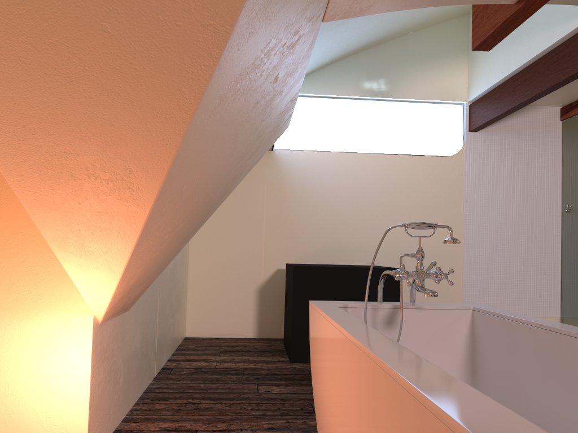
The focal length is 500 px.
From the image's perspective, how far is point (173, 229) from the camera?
1.90 metres

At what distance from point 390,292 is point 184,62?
333 centimetres

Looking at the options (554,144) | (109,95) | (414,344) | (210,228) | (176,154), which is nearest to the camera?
(109,95)

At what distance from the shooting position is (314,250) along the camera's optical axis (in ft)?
16.7

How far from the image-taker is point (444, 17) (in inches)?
207

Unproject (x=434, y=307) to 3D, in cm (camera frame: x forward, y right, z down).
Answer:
(221, 64, 31)

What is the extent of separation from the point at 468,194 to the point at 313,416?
3405 millimetres

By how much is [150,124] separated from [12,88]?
272mm

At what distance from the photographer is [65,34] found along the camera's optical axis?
35.3 inches

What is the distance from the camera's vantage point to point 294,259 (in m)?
5.08

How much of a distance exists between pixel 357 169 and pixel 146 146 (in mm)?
4194

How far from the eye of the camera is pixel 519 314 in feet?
6.37

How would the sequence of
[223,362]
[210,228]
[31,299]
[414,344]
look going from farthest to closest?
[210,228] → [223,362] → [414,344] → [31,299]

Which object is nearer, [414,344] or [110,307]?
[110,307]

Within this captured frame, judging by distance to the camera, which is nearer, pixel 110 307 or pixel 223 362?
pixel 110 307

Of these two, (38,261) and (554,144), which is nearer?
(38,261)

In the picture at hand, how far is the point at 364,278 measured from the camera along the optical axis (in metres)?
4.01

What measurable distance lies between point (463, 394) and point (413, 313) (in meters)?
1.42

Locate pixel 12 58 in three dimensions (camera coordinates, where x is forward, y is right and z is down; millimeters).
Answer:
(935, -517, -333)

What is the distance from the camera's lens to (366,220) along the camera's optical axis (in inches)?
203

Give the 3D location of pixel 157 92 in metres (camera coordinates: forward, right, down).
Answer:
(1.01, -0.26, -0.29)

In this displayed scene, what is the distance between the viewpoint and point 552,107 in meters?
5.39

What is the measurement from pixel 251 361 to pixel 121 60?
3306 millimetres
